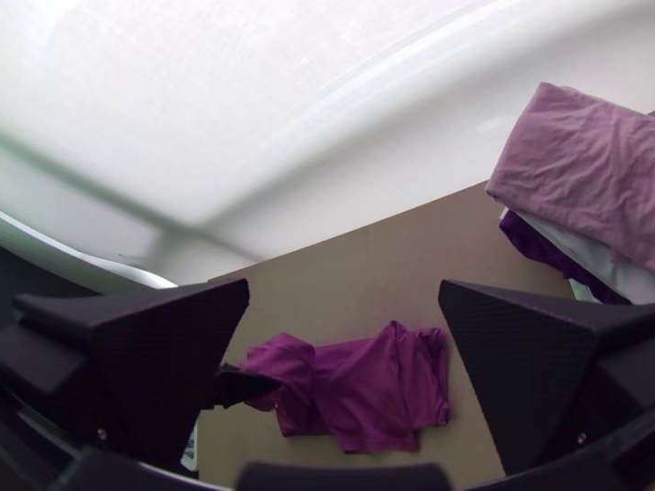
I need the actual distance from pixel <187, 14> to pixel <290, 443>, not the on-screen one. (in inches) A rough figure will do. 30
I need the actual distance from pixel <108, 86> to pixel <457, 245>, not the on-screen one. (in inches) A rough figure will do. 25
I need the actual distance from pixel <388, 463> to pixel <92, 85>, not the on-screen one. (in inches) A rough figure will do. 31
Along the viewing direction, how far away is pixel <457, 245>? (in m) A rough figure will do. 0.47
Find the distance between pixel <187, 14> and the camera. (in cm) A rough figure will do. 29
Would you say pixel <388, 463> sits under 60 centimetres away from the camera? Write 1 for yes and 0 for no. 1
